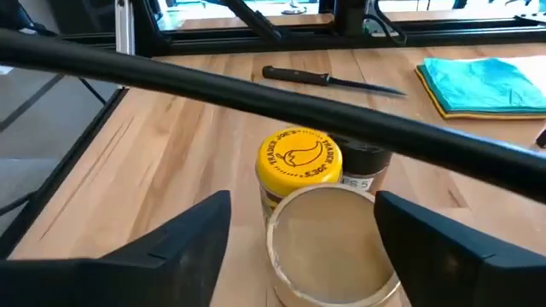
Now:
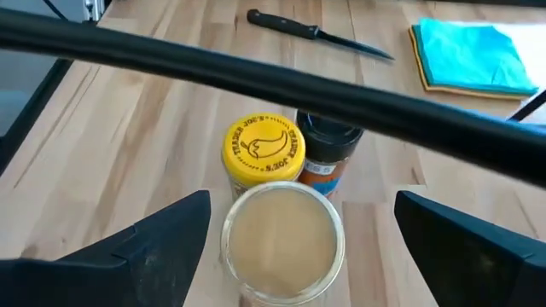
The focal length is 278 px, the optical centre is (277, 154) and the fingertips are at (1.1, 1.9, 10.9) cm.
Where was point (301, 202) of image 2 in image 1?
[344, 199]
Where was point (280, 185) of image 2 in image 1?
[321, 186]
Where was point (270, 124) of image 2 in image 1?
[303, 136]
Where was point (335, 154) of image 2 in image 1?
[372, 164]
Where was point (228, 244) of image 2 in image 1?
[273, 246]
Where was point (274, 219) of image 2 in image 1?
[320, 220]
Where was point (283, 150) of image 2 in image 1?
[320, 157]
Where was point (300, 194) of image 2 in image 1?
[343, 192]
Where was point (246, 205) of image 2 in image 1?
[288, 207]
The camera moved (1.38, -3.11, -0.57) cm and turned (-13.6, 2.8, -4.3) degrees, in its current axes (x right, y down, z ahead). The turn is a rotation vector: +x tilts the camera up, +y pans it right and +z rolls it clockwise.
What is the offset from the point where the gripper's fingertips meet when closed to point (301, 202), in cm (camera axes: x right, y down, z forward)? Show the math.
In image 1: (344, 199)
Lens distortion: small
Corrected for the turn = (344, 199) rotated by (13.6, -2.8, 4.3) degrees = (328, 137)
Parallax in y = 137 - 202 = -65 px
Pixels from centre = 137 - 154 = -17 px
Depth = (focal length * move down - pixels from centre * move ahead) / parallax = (278 * (-3.11) - (-17) * (-0.57)) / (-65) = (-864.58 - 9.69) / (-65) = -874.27 / (-65) = 13.5 cm
Right of the camera = (x - centre x) * depth / focal length = (301 - 277) * 13.5 / 278 = 1.2 cm
Down from the camera = (y - centre y) * depth / focal length = (202 - 154) * 13.5 / 278 = 2.3 cm
From the fingertips = (right, down, depth) - fingertips = (1.2, 2.3, 13.5) - (1.1, 1.9, 10.9) = (0.1, 0.4, 2.6) cm
Would the fingertips close on that exact spot? no
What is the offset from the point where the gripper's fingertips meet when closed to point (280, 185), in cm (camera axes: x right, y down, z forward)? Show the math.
In image 1: (321, 186)
Lens distortion: small
Corrected for the turn = (321, 186) rotated by (13.6, -2.8, 4.3) degrees = (307, 122)
Parallax in y = 122 - 185 = -63 px
Pixels from centre = 122 - 154 = -32 px
Depth = (focal length * move down - pixels from centre * move ahead) / parallax = (278 * (-3.11) - (-32) * (-0.57)) / (-63) = (-864.58 - 18.24) / (-63) = -882.82 / (-63) = 14.0 cm
Right of the camera = (x - centre x) * depth / focal length = (280 - 277) * 14.0 / 278 = 0.2 cm
Down from the camera = (y - centre y) * depth / focal length = (185 - 154) * 14.0 / 278 = 1.6 cm
From the fingertips = (right, down, depth) - fingertips = (0.2, 1.6, 14.0) - (1.1, 1.9, 10.9) = (-0.9, -0.3, 3.1) cm
Would the fingertips close on that exact spot? no
